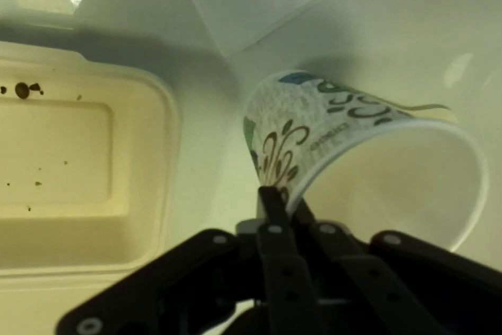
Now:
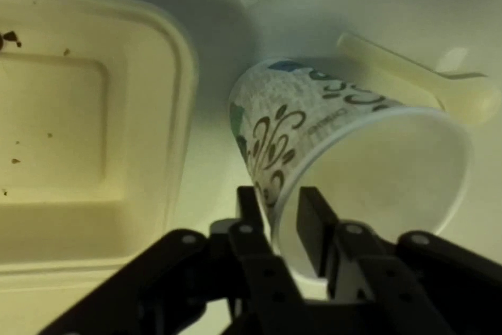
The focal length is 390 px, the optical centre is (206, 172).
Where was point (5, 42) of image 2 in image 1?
[30, 91]
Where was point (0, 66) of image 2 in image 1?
[26, 109]
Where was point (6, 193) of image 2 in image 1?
[30, 209]
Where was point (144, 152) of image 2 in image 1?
[144, 175]
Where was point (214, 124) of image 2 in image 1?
[203, 151]
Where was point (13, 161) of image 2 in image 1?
[36, 183]
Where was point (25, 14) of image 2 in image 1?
[46, 69]
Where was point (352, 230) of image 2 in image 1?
on the gripper
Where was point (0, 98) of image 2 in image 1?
[26, 134]
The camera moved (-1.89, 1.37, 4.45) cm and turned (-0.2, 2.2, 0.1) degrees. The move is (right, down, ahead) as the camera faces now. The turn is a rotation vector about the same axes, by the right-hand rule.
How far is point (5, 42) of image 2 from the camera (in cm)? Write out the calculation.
In image 1: (30, 91)
Lens distortion: small
Without the rotation = (30, 91) rotated by (0.2, -2.2, -0.1) degrees = (11, 88)
Parallax in y = 88 - 42 = 46 px
Pixels from centre = 88 - 172 = -84 px
Depth = (focal length * move down - pixels from centre * move ahead) / parallax = (390 * 1.37 - (-84) * 4.45) / 46 = (534.3 - (-373.8)) / 46 = 908.1 / 46 = 19.7 cm
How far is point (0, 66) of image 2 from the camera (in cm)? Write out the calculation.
In image 1: (26, 109)
Lens distortion: small
Without the rotation = (26, 109) rotated by (0.2, -2.2, -0.1) degrees = (7, 107)
Parallax in y = 107 - 66 = 41 px
Pixels from centre = 107 - 172 = -65 px
Depth = (focal length * move down - pixels from centre * move ahead) / parallax = (390 * 1.37 - (-65) * 4.45) / 41 = (534.3 - (-289.25)) / 41 = 823.55 / 41 = 20.1 cm
